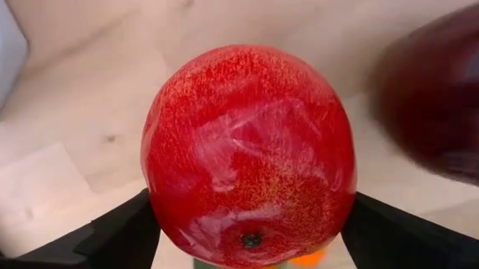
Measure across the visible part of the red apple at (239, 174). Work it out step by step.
Actual size ≈ 6.6 cm
Edge pixels: (157, 218), (347, 117)
Size in the image = √((347 − 157)² + (218 − 117)²) = 215 px
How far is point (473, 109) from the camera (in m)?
0.08
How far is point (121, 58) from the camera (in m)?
0.16
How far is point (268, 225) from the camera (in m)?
0.07
